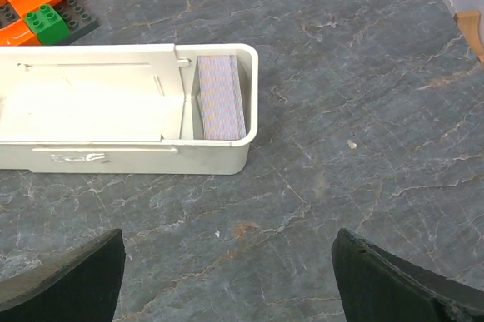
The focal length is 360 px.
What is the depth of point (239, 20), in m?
0.392
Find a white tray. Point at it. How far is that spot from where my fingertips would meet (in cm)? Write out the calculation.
Where the fingertips would meet: pixel (227, 235), depth ≈ 15.0 cm
White tray: pixel (75, 108), depth ≈ 35.0 cm
Ahead = object depth − fingertip depth = 35.0 − 15.0 = 20.0 cm
Right of the fingertips ≈ -15.1 cm
Down from the fingertips ≈ -10.1 cm
Straight-line distance = √(ahead² + right² + down²) = √(20.0² + (-15.1)² + (-10.1)²) = 27.0 cm
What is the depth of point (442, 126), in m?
0.325
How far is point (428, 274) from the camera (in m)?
0.096
